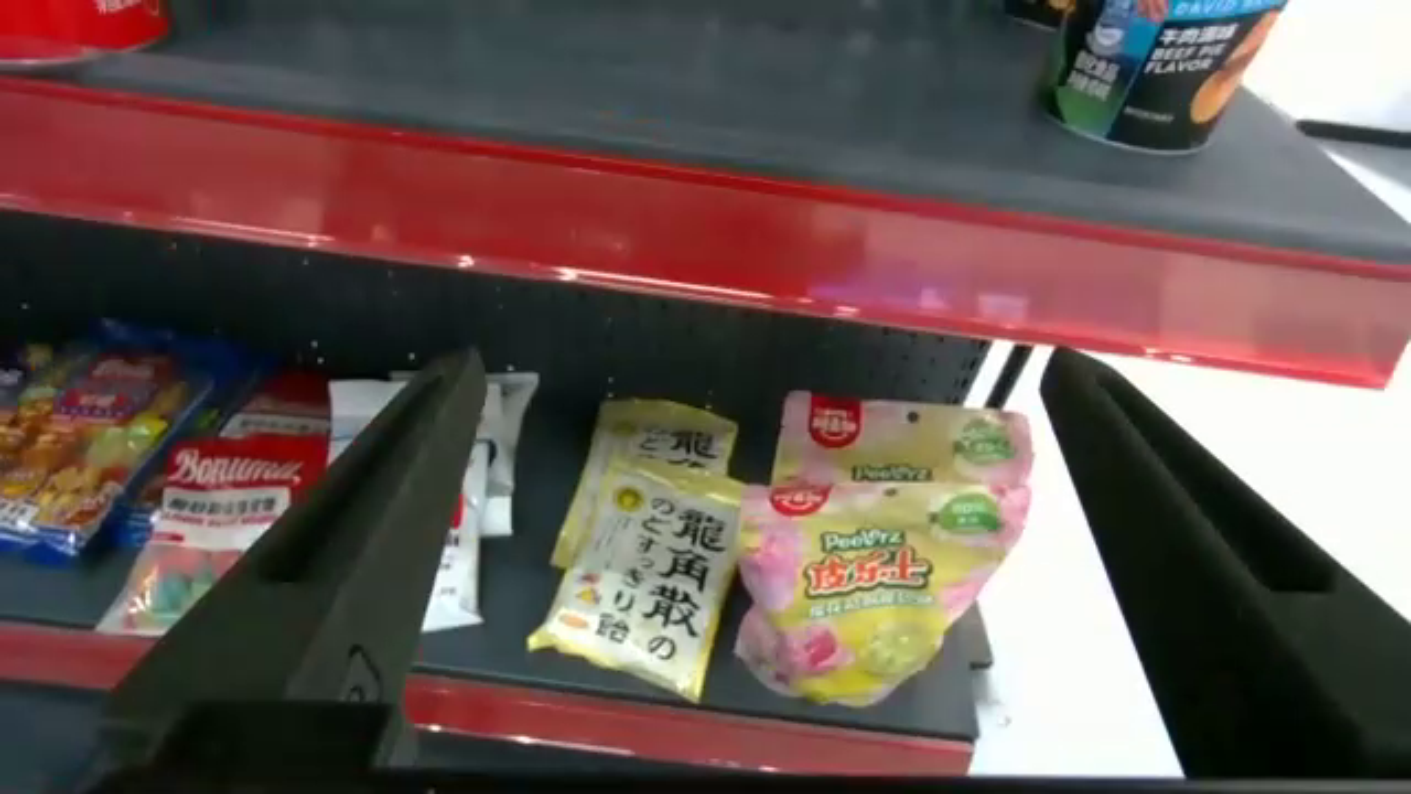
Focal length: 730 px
Q: What's the distance from my viewpoint to the snack packets in cm?
A: 60.5 cm.
Q: What width must the gripper clear to close on the snack packets in cm?
A: 11.9 cm.
